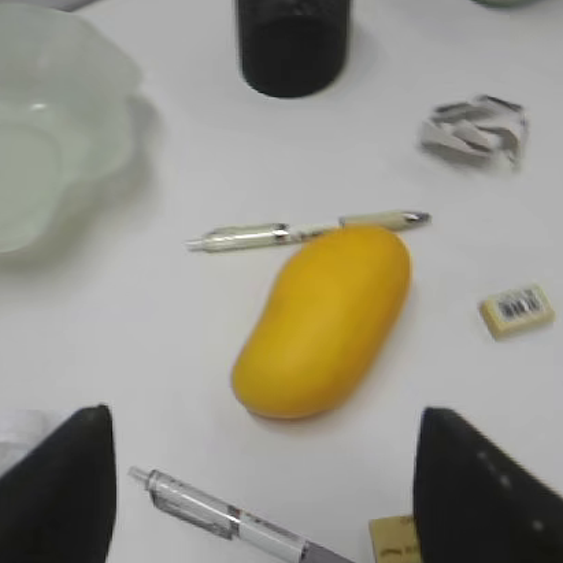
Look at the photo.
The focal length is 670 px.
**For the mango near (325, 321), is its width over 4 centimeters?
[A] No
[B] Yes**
[B] Yes

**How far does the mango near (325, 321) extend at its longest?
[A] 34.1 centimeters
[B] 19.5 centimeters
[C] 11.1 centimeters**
[C] 11.1 centimeters

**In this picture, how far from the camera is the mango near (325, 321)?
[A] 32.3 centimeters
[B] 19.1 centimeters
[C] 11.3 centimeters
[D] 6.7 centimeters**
[A] 32.3 centimeters

